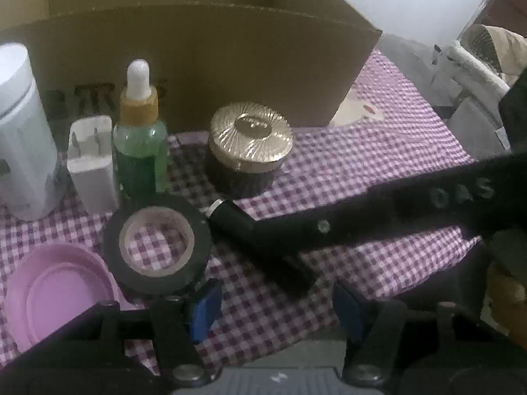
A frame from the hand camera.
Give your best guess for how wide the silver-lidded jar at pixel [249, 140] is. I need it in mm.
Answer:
51 millimetres
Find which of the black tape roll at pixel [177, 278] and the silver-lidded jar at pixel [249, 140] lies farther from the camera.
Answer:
the silver-lidded jar
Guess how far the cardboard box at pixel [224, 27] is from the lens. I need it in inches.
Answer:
6.2 inches
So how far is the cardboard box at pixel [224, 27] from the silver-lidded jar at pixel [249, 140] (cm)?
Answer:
7.5 centimetres
